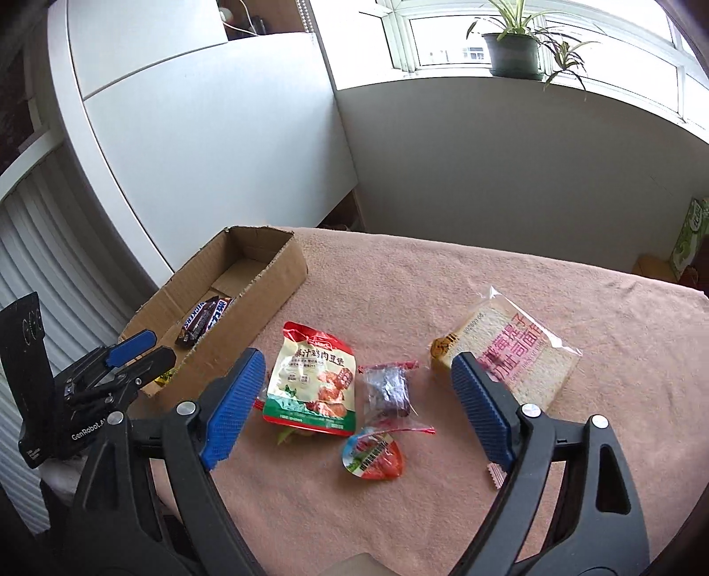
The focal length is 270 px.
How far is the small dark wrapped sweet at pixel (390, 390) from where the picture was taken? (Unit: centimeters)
19.1
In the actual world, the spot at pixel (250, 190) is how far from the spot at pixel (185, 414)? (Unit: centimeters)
51.9
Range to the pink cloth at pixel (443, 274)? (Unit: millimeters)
305
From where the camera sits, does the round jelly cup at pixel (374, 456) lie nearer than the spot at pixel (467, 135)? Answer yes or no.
Yes
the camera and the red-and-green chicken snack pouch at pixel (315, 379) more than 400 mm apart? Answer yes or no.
No
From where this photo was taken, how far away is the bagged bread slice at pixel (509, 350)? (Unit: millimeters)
182
